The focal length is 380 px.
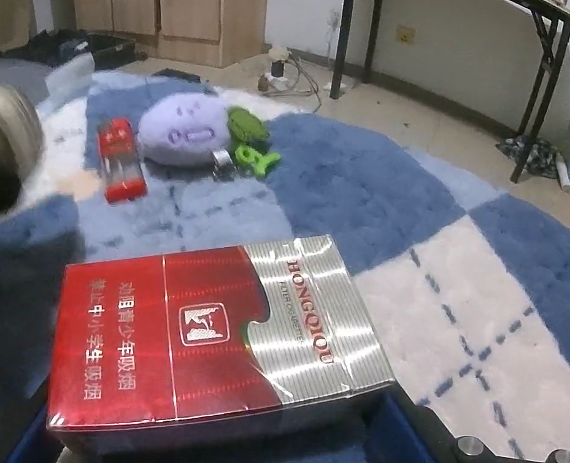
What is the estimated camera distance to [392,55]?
1.755 m

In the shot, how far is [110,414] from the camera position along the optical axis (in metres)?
0.074

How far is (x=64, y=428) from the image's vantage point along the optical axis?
0.227ft

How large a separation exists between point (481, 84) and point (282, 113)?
5.923 feet

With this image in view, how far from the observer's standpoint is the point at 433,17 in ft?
5.061

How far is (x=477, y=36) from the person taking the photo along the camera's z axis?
1.493m

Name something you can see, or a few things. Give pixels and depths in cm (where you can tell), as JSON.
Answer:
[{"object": "small red box", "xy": [121, 159]}, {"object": "blanket", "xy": [460, 287], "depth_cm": 15.0}, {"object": "purple plush", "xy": [184, 131], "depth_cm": 18.5}, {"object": "green toy", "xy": [258, 156], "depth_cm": 19.9}]

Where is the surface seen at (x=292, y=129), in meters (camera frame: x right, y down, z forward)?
(0.006, -0.061, 0.227)

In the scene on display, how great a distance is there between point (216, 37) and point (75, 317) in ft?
6.086

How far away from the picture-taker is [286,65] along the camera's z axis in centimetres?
173.7

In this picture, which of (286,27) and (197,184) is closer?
(197,184)

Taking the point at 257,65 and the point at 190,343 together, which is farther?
the point at 257,65

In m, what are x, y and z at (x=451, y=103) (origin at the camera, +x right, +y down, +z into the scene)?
(0.851, -0.638, 1.738)

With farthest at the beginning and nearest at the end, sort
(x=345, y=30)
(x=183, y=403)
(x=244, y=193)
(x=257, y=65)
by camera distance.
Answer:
(x=257, y=65) → (x=345, y=30) → (x=244, y=193) → (x=183, y=403)

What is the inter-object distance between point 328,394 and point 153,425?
0.042 meters

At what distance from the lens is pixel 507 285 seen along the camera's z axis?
0.151 meters

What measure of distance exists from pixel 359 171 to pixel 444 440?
148 mm

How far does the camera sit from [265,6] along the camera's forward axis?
1850 millimetres
